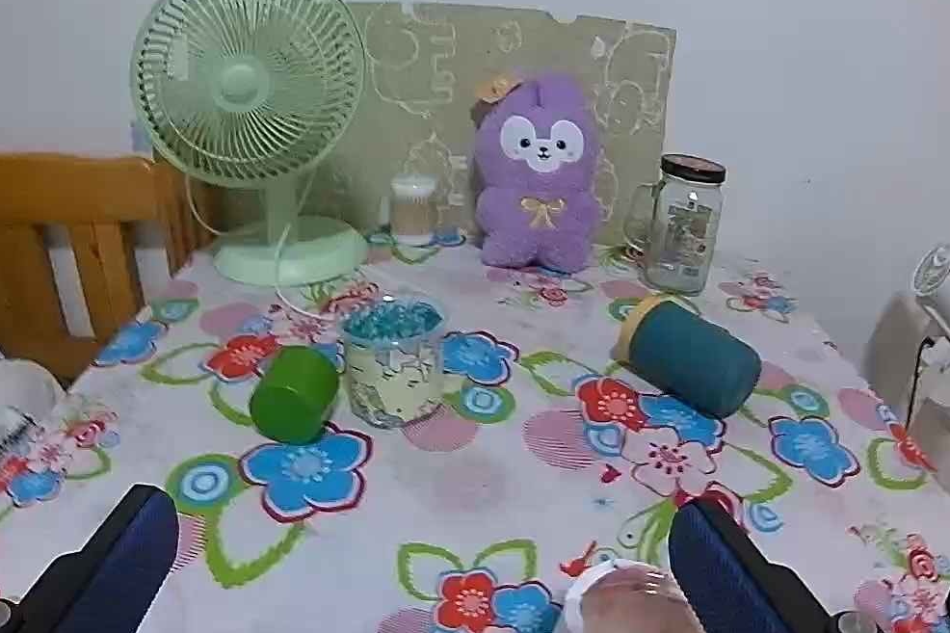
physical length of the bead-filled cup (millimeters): 95
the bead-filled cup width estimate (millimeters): 64
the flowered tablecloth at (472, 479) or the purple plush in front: flowered tablecloth
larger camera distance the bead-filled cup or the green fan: green fan
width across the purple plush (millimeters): 133
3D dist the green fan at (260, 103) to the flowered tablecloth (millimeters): 353
